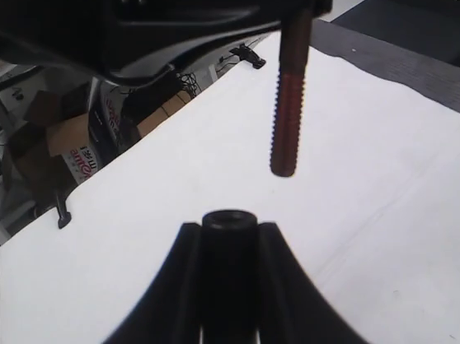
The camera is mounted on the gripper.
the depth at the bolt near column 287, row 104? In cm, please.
Around 10.3cm.
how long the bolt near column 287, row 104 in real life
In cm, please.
It comes to about 4.2cm.
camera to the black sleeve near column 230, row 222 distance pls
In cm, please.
Around 10.2cm.
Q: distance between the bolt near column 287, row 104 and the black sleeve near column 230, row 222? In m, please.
I'd say 0.033m.
